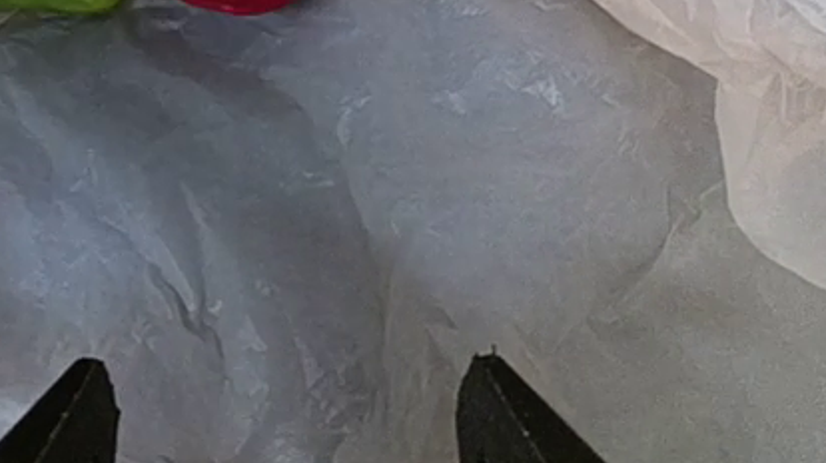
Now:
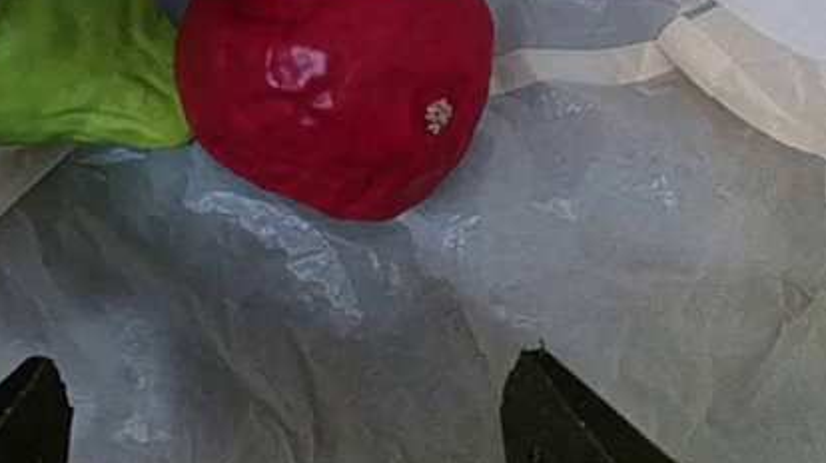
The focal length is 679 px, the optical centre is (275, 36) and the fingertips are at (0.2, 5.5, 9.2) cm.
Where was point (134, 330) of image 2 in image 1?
[43, 190]
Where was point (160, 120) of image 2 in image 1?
out of view
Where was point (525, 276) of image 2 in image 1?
[411, 159]
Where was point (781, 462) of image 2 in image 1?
[660, 368]
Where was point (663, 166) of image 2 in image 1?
[551, 69]
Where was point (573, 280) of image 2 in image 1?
[457, 166]
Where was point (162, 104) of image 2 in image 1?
out of view
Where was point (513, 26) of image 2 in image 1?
out of view
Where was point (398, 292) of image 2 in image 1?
[291, 169]
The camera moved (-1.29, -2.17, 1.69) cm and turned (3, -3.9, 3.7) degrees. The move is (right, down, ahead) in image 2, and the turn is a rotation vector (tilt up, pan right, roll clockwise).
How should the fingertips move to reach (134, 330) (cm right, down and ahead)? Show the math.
Same point in image 1: (43, 190)
Lens distortion: too large to triangulate
Estimated depth ≈ 16.8 cm
Right of the camera ≈ -3.8 cm
Down from the camera ≈ 7.9 cm
From the fingertips = (right, down, depth) - fingertips = (-3.8, 7.9, 16.8) - (0.2, 5.5, 9.2) = (-4.0, 2.4, 7.6) cm
Would the fingertips close on that exact spot? no
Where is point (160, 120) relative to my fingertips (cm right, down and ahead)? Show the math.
Same point in image 1: out of view, so can't triangulate
Estimated depth ≈ 17.1 cm
Right of the camera = (x - centre x) * depth / focal length = (160 - 275) * 17.1 / 679 = -2.9 cm
Down from the camera = (y - centre y) * depth / focal length = (120 - 36) * 17.1 / 679 = 2.1 cm
From the fingertips = (right, down, depth) - fingertips = (-2.9, 2.1, 17.1) - (0.2, 5.5, 9.2) = (-3.1, -3.4, 7.9) cm
Would the fingertips close on that exact spot? no
